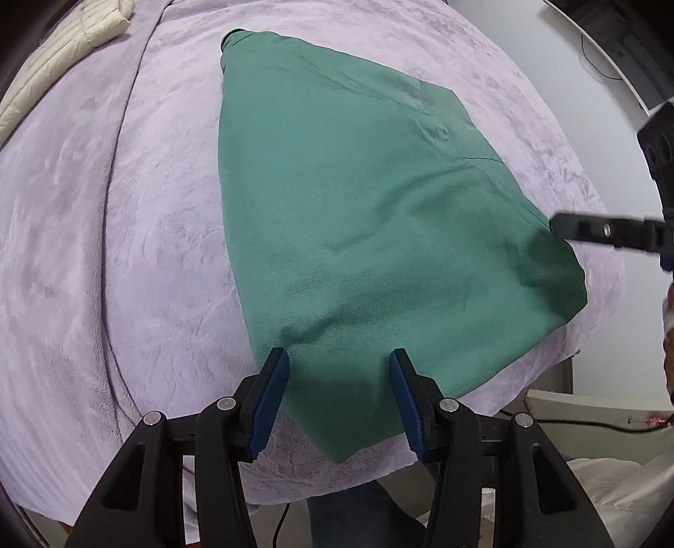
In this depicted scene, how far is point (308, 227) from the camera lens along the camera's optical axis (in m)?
0.15

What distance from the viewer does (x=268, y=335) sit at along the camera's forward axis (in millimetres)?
136

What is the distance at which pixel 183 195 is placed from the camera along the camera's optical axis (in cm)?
16.3

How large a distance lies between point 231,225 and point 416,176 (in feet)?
0.43

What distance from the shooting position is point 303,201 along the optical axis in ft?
0.52

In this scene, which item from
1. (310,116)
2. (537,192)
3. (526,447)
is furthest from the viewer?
(537,192)

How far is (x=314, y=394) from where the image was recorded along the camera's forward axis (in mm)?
124

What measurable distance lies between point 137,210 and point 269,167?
114 millimetres

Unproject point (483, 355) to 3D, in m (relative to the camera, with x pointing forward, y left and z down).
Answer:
(0.142, -0.091, 0.043)

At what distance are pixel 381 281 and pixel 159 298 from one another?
0.482 ft

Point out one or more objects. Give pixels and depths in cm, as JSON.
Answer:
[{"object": "purple blanket", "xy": [126, 211], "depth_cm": 15.0}, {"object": "green garment", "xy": [357, 189], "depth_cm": 16.3}]

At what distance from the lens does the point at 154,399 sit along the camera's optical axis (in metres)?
0.13

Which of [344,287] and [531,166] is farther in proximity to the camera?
[531,166]

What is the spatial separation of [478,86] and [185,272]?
19.60 inches

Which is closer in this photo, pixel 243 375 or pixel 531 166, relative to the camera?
pixel 243 375

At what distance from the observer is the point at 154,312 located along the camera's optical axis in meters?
0.14

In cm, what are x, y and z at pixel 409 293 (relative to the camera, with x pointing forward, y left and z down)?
(14.4, -3.9, 0.3)

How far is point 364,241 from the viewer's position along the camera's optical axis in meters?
0.15
